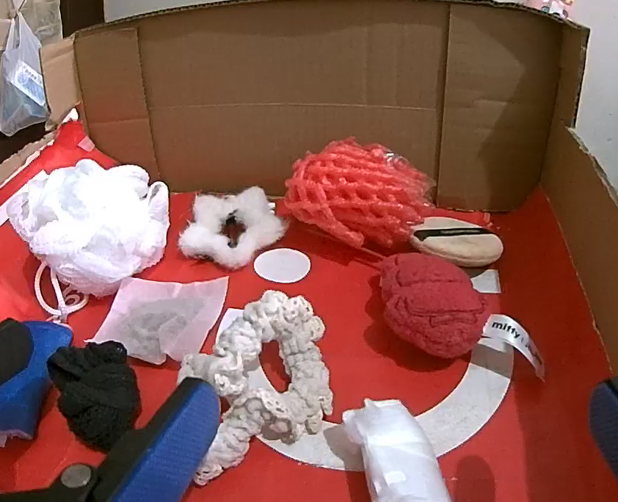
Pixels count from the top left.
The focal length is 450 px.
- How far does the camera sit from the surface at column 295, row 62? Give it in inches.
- Roughly 10.4 inches from the viewpoint.
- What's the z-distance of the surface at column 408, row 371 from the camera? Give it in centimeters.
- It's roughly 18.4 centimeters from the lens.
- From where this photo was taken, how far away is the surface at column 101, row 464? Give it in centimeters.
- 7.5 centimeters from the camera.
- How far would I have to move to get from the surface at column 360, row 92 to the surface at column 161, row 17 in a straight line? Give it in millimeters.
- approx 149 millimeters
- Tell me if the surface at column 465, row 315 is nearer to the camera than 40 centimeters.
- yes
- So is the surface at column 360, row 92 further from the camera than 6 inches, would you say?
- yes
